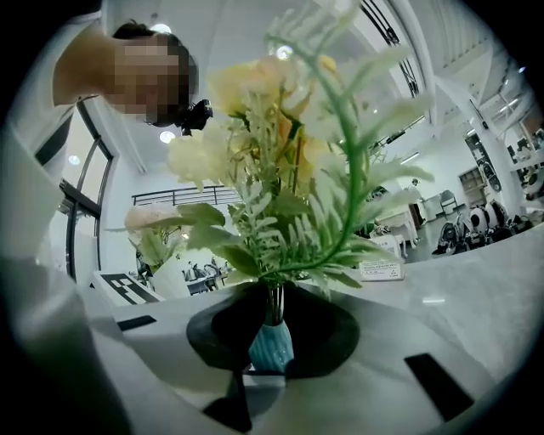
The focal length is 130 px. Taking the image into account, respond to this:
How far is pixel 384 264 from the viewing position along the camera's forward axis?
265mm

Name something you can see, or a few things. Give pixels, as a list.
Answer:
- stems (274, 301)

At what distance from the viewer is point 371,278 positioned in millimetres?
286
